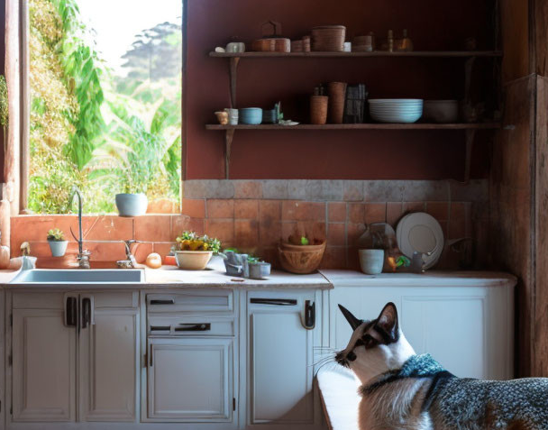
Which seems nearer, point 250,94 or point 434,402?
point 434,402

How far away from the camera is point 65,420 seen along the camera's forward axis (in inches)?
184

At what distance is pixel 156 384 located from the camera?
185 inches

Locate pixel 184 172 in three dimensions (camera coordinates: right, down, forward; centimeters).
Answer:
(-55, -26, 545)

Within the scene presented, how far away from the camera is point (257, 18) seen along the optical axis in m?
5.39

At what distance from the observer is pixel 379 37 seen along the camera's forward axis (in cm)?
535

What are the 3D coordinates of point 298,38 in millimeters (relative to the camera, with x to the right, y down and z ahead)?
(150, -1060, 5376)

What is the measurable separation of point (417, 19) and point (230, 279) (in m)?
1.96

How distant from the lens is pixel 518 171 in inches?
190

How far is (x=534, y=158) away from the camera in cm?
462

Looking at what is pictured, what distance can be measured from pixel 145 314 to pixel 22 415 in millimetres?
842

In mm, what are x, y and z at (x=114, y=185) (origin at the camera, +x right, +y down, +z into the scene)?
(-1010, -187, 5639)

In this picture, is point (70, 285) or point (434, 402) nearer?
point (434, 402)

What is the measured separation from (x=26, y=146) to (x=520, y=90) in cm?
299

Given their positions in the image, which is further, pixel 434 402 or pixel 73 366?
pixel 73 366

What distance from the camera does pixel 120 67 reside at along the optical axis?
564cm

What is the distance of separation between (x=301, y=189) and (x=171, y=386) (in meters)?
1.47

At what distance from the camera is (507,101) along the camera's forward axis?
5.07 meters

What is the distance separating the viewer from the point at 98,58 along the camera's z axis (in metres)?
5.65

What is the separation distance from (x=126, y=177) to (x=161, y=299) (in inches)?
47.5

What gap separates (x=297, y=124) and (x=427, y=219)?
0.98 metres
